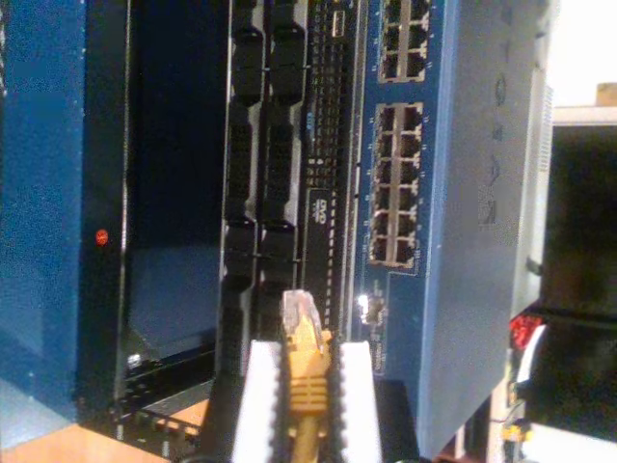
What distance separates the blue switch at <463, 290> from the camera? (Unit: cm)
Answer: 37 cm.
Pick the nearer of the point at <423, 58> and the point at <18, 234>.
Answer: The point at <423, 58>.
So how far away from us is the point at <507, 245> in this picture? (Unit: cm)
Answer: 47 cm.
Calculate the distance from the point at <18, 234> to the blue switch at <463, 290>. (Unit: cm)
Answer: 29 cm.
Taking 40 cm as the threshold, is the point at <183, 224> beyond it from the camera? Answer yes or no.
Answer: Yes.
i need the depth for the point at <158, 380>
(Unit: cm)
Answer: 48 cm.
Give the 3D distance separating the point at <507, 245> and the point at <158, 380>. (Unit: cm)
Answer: 30 cm.
